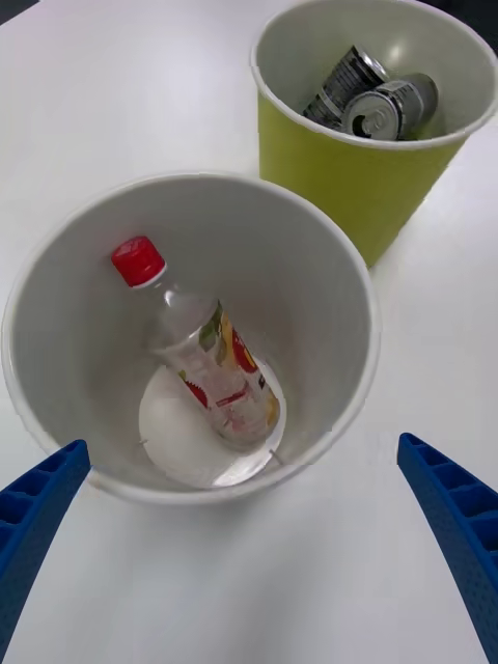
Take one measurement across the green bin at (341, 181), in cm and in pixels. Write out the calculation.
True span ≈ 19.8 cm
Opposite edges: (265, 26), (445, 168)
Span in pixels = √((445 − 265)² + (168 − 26)²) = 229 px
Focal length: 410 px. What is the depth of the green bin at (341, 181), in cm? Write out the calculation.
Distance = focal length × true span ÷ span in pixels = 410 × 19.8 ÷ 229 = 35.4 cm
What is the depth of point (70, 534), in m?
0.374
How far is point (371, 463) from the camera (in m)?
0.413
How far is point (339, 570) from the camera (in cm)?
37.1
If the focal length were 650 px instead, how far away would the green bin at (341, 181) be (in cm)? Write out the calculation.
Distance = focal length × true span ÷ span in pixels = 650 × 19.8 ÷ 229 = 56.2 cm
